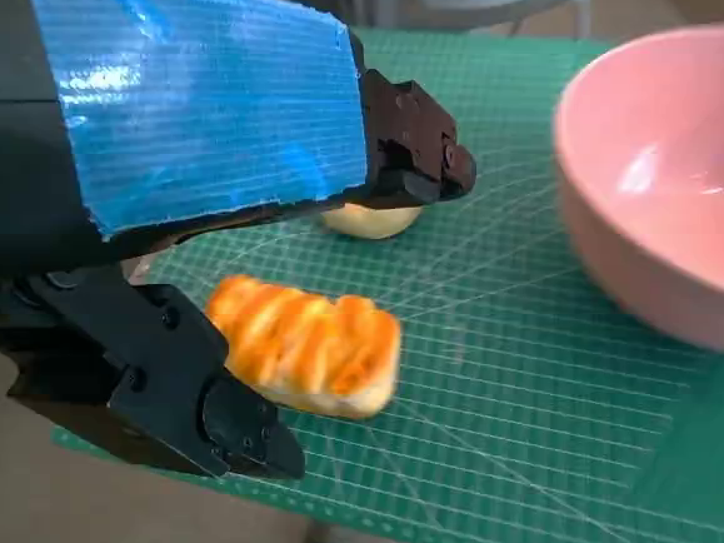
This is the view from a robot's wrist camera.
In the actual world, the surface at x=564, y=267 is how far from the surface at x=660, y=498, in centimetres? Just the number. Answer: 13.6
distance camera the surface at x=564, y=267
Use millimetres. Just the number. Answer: 303
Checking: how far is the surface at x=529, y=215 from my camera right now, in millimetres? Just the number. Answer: 329
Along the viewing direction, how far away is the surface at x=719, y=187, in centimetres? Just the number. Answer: 29.3
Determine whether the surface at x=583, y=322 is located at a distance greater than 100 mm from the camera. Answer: Yes.
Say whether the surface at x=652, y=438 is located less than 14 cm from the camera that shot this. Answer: No.
